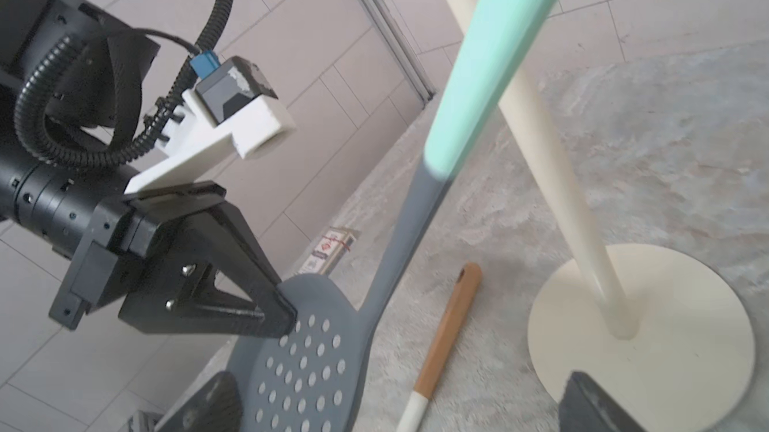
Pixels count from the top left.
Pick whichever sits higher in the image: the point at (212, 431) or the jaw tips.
The jaw tips.
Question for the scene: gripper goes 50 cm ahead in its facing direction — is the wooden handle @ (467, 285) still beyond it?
Nope.
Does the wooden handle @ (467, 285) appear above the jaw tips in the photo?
Yep.
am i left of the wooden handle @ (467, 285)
Yep.
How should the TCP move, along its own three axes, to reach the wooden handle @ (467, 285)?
Right 6.5 cm, down 18.0 cm, forward 22.9 cm.
